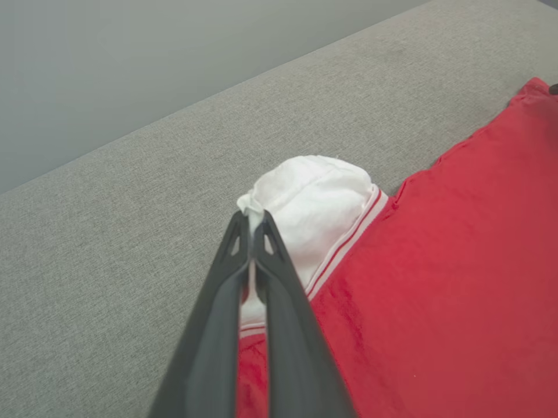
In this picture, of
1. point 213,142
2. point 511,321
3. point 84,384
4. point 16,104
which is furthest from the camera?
point 16,104

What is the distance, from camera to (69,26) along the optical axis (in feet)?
0.910

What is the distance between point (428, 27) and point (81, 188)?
441 mm

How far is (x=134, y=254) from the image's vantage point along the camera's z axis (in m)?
0.203

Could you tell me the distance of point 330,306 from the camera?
0.189 m

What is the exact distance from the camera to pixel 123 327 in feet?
0.590

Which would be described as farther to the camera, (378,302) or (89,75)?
(89,75)

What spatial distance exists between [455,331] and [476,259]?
0.053 meters

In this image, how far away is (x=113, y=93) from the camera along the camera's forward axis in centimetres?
37.0

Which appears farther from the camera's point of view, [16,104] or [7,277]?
[16,104]

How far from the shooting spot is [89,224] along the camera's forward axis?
0.211m

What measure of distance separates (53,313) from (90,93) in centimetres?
30.5

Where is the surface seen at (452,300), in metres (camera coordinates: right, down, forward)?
(0.108, 0.057, 0.192)

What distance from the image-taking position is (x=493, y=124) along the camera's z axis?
27.1cm

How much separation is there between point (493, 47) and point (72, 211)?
486mm

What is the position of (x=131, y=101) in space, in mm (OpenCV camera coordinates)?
(-219, -162, 395)

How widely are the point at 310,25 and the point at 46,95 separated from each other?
1.349 feet

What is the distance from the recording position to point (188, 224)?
0.711 ft

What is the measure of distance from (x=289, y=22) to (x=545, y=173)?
387 millimetres

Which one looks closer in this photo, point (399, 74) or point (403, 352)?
point (403, 352)

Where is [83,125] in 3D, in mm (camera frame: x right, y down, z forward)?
(-288, -124, 380)

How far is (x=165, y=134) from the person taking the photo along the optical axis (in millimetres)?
262

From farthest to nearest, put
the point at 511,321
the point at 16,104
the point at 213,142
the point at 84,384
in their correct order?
the point at 16,104 → the point at 213,142 → the point at 511,321 → the point at 84,384
